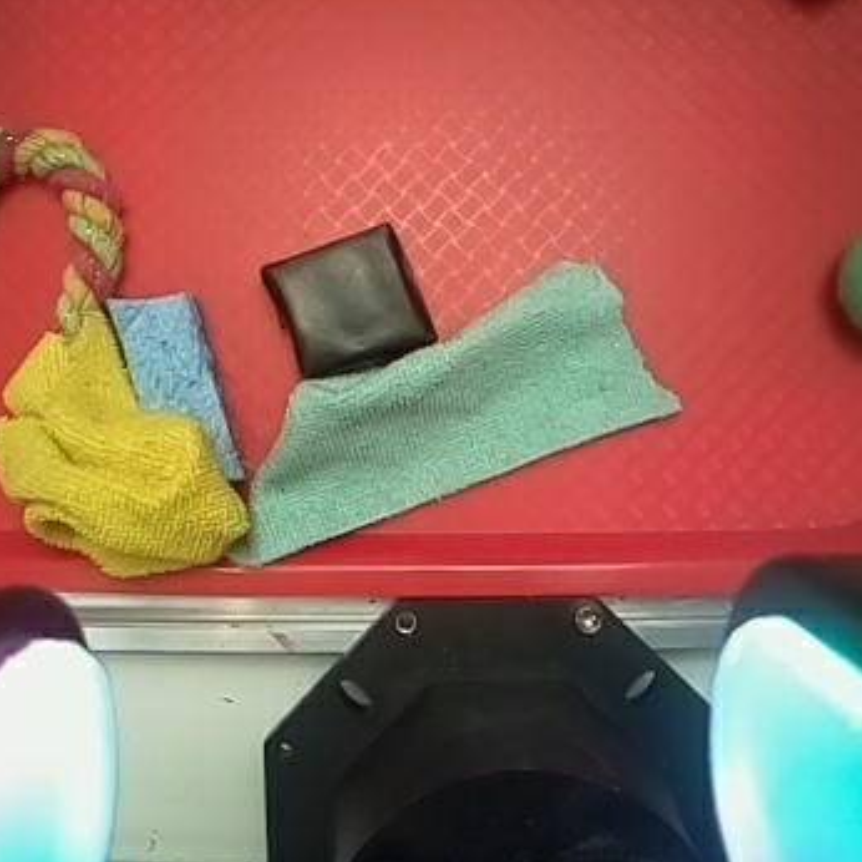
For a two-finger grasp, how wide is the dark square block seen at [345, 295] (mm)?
46mm
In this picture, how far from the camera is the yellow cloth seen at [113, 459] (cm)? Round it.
27cm
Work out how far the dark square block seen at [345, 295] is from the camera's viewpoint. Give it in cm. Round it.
29cm
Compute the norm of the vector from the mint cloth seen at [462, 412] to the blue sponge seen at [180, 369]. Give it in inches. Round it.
4in
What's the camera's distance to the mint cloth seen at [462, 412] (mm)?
291mm
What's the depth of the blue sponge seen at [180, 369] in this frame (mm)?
284mm
